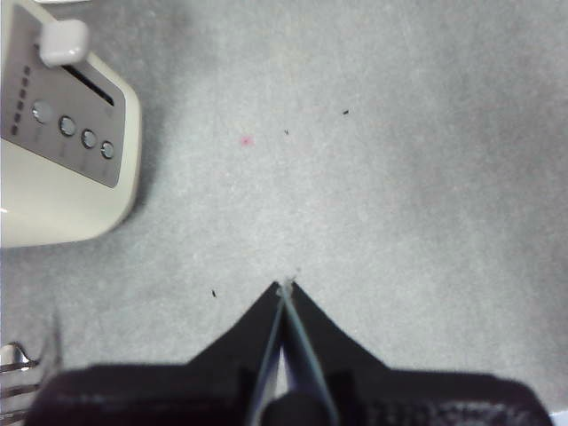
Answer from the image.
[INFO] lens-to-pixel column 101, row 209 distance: 30.2 cm.
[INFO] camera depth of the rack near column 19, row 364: 33.1 cm.
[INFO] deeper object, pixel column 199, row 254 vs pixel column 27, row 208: Pixel column 199, row 254.
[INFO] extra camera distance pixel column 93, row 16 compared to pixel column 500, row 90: 10.0 cm.
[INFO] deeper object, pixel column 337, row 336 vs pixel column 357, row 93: Pixel column 357, row 93.
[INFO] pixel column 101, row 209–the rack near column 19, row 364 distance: 15.5 cm.
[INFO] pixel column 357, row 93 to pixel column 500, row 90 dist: 11.0 cm.
